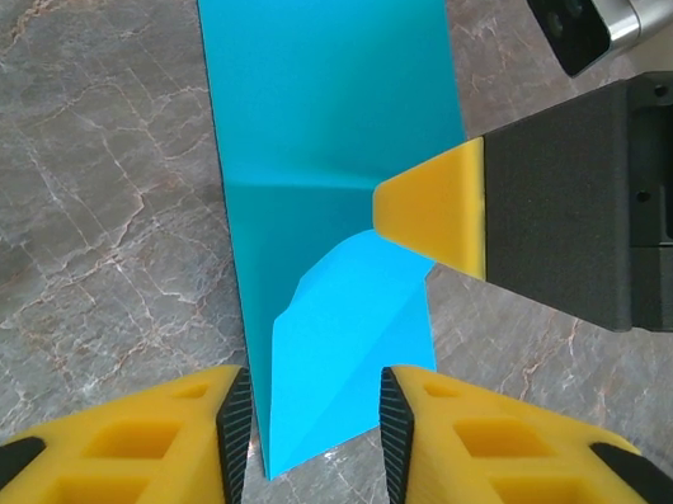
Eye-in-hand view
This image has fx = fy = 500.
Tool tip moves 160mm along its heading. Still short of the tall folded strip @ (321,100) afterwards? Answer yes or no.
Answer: no
